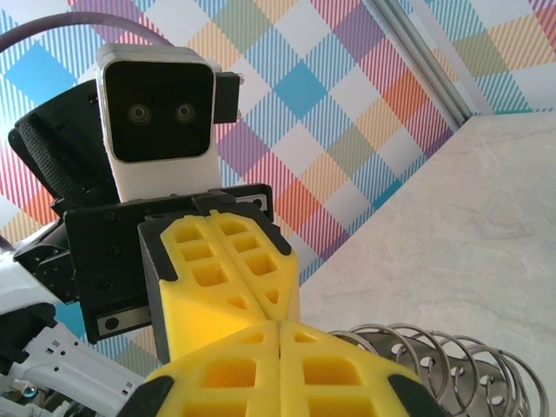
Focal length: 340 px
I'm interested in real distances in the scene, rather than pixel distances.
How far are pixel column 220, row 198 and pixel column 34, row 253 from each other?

0.188 meters

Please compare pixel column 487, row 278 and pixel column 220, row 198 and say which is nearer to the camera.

pixel column 220, row 198

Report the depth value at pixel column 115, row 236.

0.145 meters

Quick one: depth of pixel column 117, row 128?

0.134 meters

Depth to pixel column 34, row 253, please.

0.255 meters

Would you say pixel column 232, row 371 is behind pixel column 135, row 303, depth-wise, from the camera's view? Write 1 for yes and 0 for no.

0

